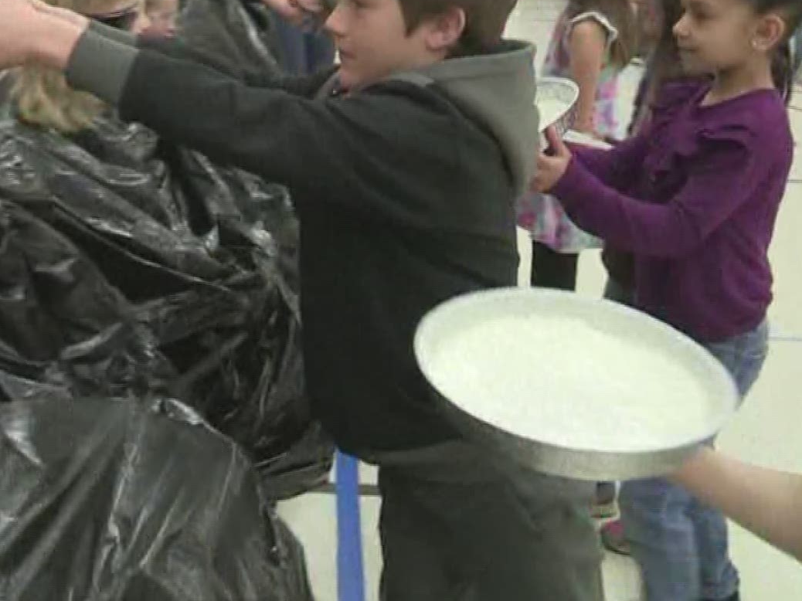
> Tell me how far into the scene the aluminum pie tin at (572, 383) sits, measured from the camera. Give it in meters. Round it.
1.4
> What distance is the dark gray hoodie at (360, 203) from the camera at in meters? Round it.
1.5
